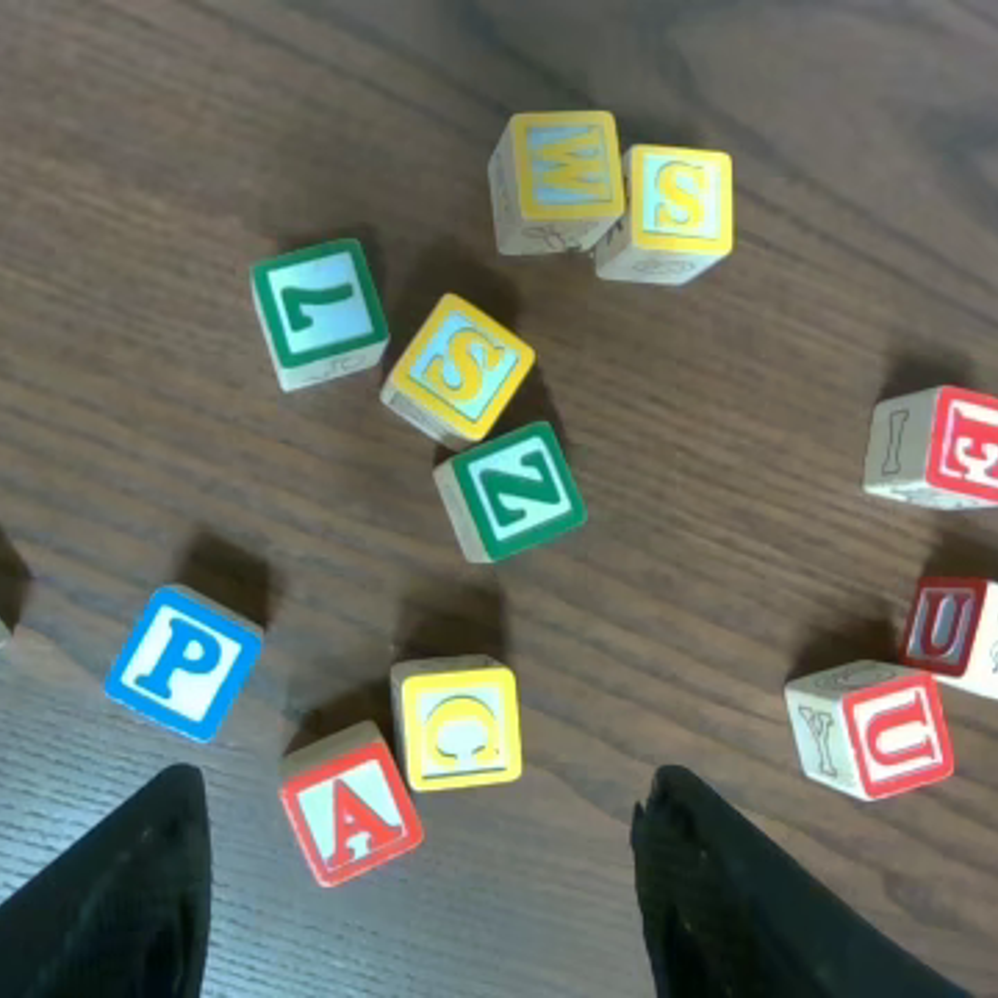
Operator: Work out how far the gripper fingertips are from the yellow block.
Robot: 5.5 in
